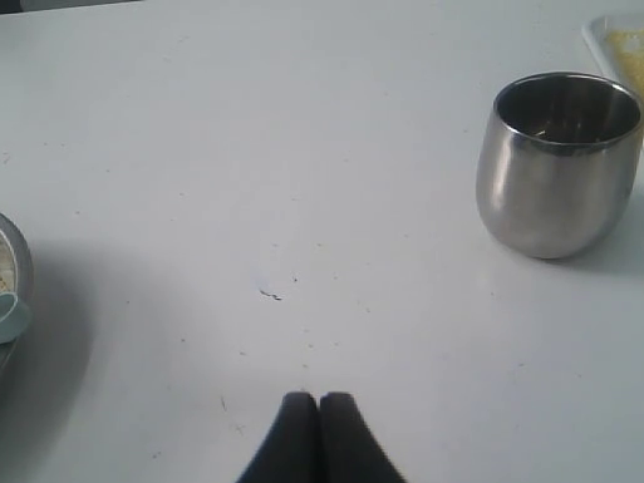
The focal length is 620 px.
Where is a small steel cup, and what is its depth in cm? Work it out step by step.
Pixel: (568, 128)
Edge pixels: (536, 257), (579, 74)
Apparent size = sqrt((579 - 536)**2 + (257 - 74)**2) = 188 px
True size ~ 9.5 cm
Depth = focal length * true size / apparent size = 620 * 9.5 / 188 = 31.3 cm
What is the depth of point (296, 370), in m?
0.290
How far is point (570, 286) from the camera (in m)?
0.315
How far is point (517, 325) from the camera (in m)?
0.299
